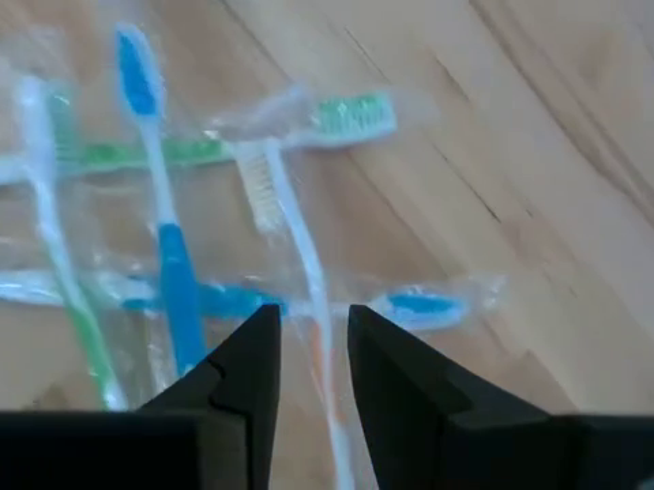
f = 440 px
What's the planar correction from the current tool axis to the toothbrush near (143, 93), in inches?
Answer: Left 2.0 in / up 2.1 in.
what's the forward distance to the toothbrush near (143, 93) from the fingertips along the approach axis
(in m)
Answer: Around 0.053 m.
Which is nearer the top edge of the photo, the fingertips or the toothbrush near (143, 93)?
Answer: The toothbrush near (143, 93).
